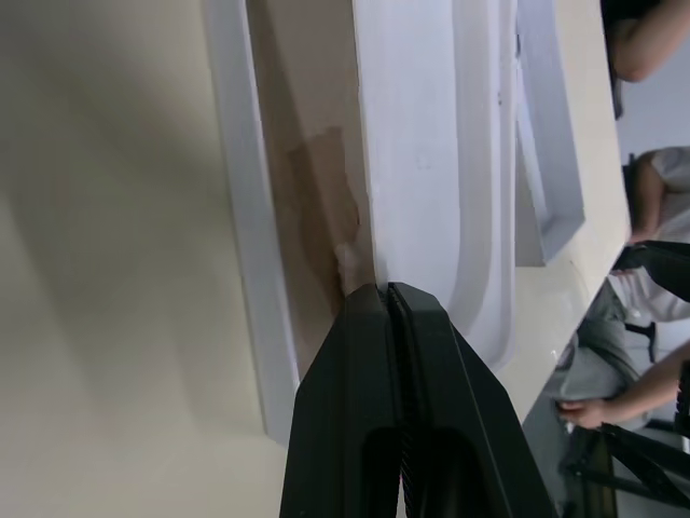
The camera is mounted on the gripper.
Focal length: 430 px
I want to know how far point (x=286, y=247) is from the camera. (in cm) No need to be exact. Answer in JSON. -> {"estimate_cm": 12}
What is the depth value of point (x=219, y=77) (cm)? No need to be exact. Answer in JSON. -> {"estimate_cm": 12}
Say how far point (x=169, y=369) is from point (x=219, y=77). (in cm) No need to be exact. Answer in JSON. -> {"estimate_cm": 8}
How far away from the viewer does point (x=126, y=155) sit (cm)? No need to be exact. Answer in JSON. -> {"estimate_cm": 11}
